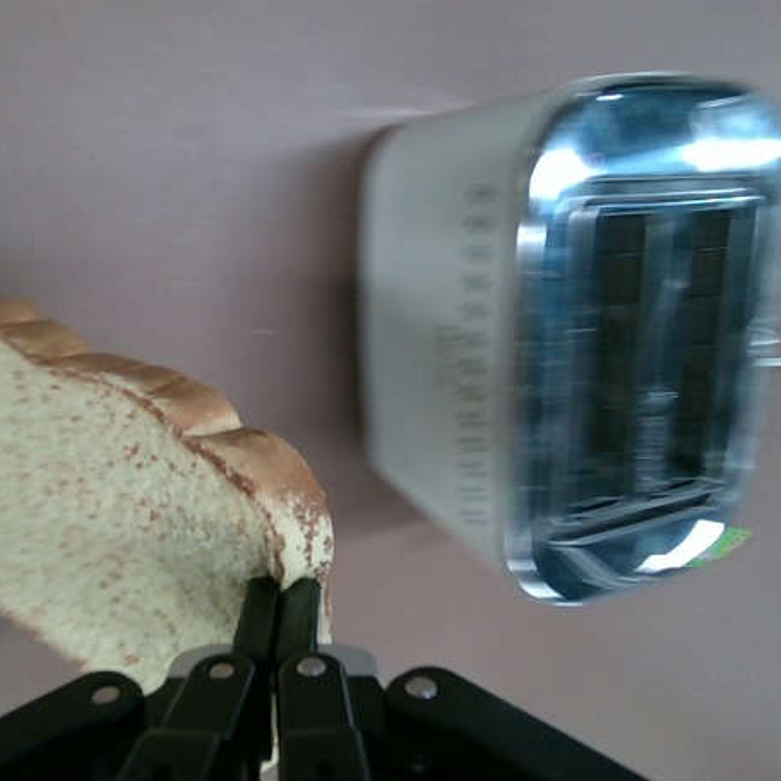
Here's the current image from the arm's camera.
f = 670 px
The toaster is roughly 21.7 centimetres across.
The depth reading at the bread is 17.7 centimetres.
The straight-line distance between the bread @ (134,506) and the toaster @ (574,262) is 20.1 centimetres.
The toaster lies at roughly 27.5 centimetres from the camera.
